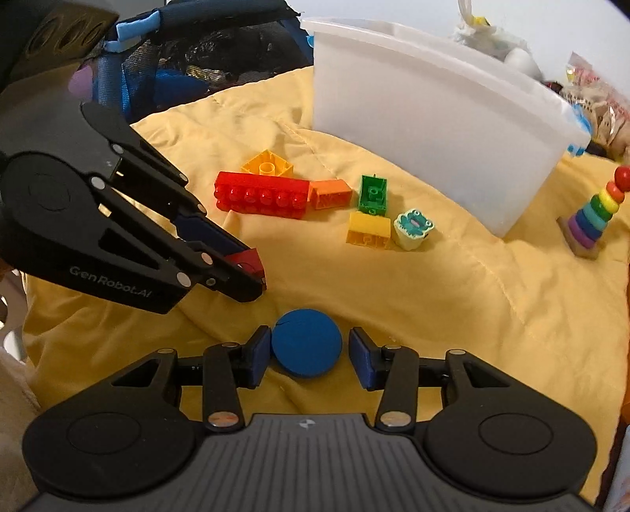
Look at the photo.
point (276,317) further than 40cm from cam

no

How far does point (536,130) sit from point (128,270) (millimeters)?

Looks like 248mm.

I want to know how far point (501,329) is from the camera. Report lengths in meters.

Its depth is about 0.174m.

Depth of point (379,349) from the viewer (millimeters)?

Roughly 107mm.

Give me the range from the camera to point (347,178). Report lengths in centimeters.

Point (347,178) sits about 25.3cm away.

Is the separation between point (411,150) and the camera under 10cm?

no

